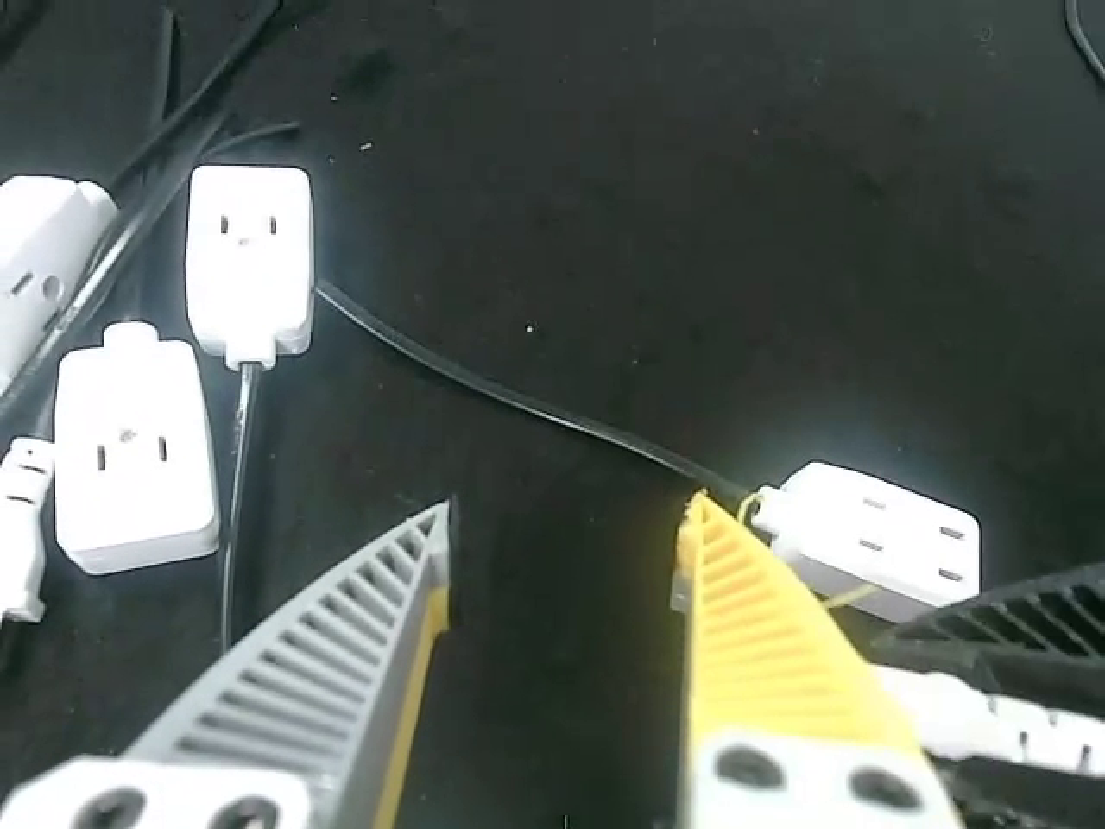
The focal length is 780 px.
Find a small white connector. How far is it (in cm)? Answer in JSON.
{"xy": [850, 531], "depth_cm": 18.5}
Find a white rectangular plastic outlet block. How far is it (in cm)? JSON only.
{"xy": [135, 499], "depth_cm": 16.7}
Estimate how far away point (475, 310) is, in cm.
23.3
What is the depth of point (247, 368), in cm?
19.6
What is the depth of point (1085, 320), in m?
0.280
